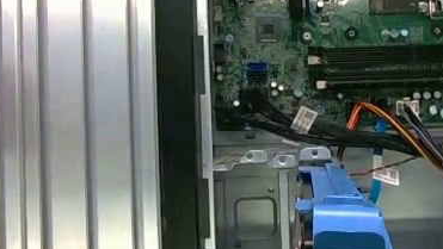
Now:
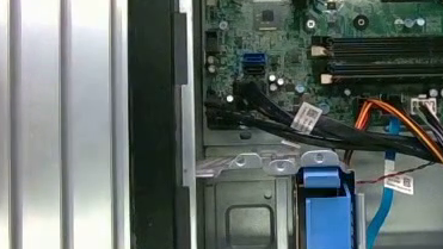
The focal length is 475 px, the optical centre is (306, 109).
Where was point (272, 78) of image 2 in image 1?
[274, 84]
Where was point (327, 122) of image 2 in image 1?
[322, 122]
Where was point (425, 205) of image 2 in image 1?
[409, 195]
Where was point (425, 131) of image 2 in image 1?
[408, 130]
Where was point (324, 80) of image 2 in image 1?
[319, 85]
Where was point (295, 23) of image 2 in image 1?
[293, 35]
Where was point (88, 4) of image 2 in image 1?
[108, 20]
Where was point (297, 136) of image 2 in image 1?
[297, 135]
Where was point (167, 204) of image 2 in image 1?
[190, 192]
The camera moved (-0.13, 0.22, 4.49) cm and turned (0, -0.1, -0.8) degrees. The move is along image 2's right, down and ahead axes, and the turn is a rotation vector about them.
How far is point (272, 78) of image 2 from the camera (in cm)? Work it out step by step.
In image 1: (274, 84)
Lens distortion: small
With the camera's turn undone = (274, 84) rotated by (0, 0.1, 0.8) degrees = (275, 84)
Parallax in y = 84 − 78 = 6 px, too small to triangulate
Depth by eye ≈ 34.9 cm
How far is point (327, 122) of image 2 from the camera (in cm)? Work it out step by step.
In image 1: (322, 122)
Lens distortion: small
With the camera's turn undone = (322, 122) rotated by (0, 0.1, 0.8) degrees = (323, 122)
Parallax in x = 323 − 327 = -4 px, too small to triangulate
Depth by eye ≈ 29.2 cm
